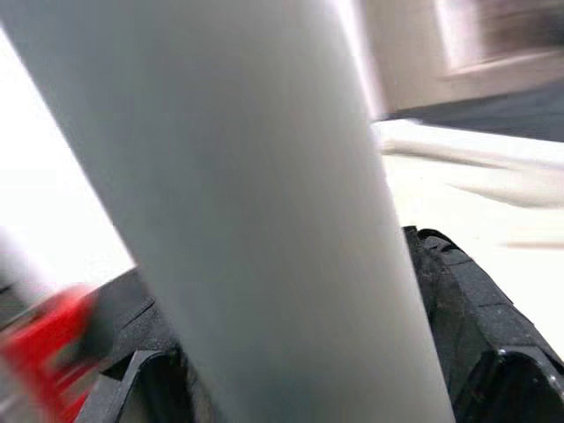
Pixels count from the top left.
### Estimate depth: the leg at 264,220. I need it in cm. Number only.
5.4

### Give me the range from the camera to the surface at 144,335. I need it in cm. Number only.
6.6

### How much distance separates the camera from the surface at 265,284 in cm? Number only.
5.6

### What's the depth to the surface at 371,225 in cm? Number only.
5.8

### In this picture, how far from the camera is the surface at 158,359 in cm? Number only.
6.2

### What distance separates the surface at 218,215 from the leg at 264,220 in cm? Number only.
0.7

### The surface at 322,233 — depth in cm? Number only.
5.5

